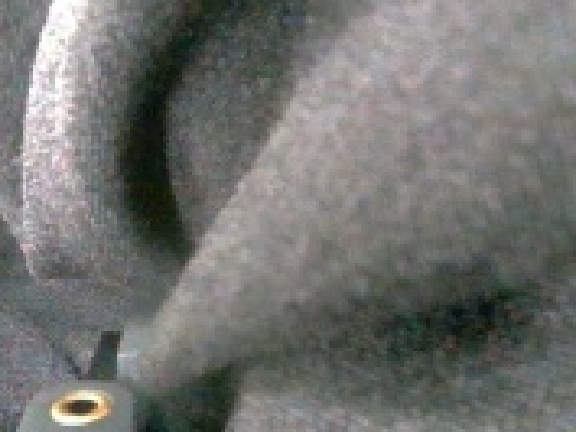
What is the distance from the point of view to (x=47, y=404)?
0.273 ft

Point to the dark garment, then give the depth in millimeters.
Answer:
[519, 154], 61 millimeters

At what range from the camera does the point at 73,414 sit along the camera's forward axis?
0.084 metres

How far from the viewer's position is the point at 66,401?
85 millimetres

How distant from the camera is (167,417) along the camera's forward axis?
90 mm

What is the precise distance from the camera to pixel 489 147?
0.202 feet
